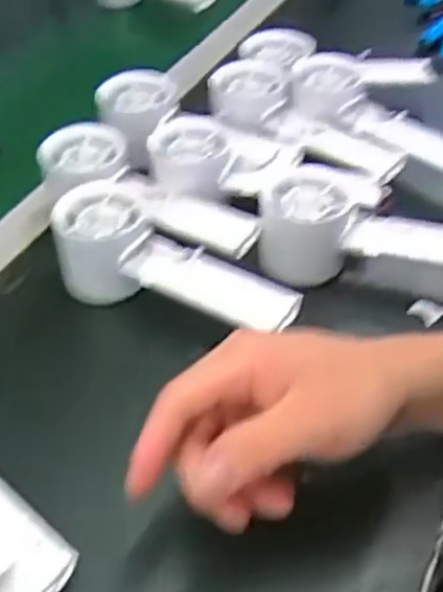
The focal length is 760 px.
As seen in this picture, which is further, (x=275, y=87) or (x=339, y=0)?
(x=339, y=0)

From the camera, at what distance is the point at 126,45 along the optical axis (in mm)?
900

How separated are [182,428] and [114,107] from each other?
1.038 feet

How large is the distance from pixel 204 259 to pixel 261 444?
0.166 meters

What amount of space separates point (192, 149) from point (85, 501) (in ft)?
0.826

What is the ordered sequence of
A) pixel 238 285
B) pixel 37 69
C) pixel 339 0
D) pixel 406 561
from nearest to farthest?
pixel 406 561 → pixel 238 285 → pixel 339 0 → pixel 37 69

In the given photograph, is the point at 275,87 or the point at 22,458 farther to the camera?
the point at 275,87

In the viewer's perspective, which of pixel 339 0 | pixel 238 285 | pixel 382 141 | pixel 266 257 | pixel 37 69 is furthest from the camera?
pixel 37 69

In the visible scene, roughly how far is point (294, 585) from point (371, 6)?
666 millimetres

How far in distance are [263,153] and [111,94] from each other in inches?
5.02

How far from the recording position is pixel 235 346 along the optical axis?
330 millimetres

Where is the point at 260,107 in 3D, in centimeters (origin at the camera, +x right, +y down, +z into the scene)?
(2.9, -14.2, 57.1)

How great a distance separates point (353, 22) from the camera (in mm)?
824

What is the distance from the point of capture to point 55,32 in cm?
85.9

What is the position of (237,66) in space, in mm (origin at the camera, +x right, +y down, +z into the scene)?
(13, -181, 596)

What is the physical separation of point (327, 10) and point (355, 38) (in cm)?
4.5

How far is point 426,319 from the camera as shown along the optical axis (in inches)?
18.68

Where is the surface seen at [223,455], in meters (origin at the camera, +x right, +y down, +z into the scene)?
(0.000, 0.065, 0.312)

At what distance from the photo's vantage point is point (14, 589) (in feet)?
1.051

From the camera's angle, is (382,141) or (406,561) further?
(382,141)

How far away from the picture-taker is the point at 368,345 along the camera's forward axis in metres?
0.350

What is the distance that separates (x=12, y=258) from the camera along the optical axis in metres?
0.528

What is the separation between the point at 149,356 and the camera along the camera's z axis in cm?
50.4
